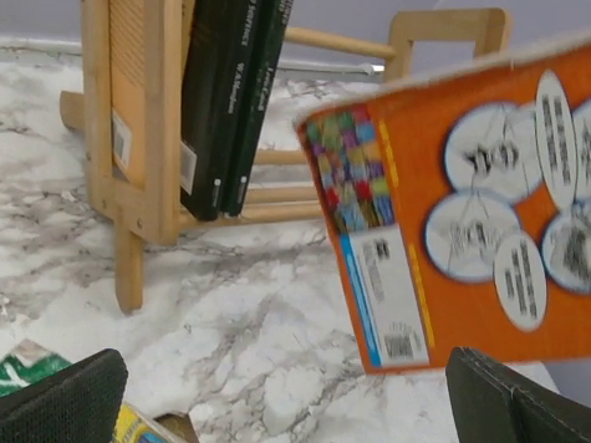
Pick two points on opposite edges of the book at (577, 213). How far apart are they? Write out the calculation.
Physical size ≈ 12.5 cm
Opposite edges: (563, 39), (590, 357)
Size in the image = √((590 − 563)² + (357 − 39)²) = 319 px
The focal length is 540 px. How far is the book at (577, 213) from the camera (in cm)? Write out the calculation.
Depth = focal length × physical size / size in the image = 540 × 12.5 / 319 = 21.2 cm
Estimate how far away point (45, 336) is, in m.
0.40
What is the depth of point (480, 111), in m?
0.20
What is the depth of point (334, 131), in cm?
21.9
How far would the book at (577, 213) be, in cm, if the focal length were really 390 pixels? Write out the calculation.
Depth = focal length × physical size / size in the image = 390 × 12.5 / 319 = 15.3 cm
